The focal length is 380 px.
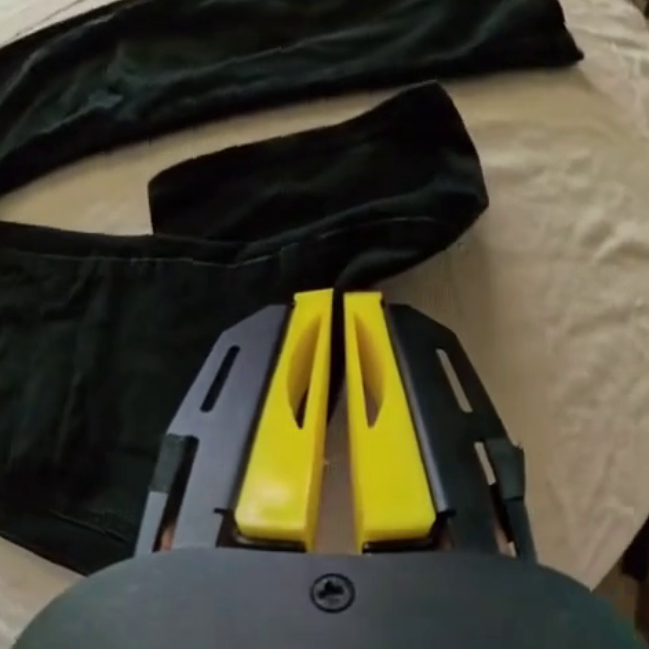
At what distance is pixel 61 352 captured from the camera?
0.232 m

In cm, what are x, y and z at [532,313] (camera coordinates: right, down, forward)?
(12.7, -0.5, 21.4)

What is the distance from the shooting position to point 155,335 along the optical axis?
0.230 metres

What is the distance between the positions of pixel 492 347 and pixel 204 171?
218 millimetres

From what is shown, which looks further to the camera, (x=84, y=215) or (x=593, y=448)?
(x=84, y=215)

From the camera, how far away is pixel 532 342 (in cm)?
21.1

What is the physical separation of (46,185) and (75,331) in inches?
6.23

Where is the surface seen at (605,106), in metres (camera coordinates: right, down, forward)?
(0.237, -0.177, 0.234)

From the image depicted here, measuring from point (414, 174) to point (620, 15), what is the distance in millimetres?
353

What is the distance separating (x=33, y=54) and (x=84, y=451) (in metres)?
0.450

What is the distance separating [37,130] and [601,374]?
0.509 m

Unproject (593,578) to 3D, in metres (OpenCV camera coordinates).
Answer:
(0.167, 0.163, 0.176)

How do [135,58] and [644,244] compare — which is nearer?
[644,244]

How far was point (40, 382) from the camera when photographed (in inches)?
8.91

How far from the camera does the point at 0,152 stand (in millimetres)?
274

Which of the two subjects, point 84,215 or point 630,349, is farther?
point 84,215

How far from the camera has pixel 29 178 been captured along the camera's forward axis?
28.0cm

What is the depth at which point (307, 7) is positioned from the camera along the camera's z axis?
272 mm

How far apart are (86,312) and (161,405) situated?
0.090m

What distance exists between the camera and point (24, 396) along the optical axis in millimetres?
225

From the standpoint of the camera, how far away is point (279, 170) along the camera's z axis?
0.241 metres
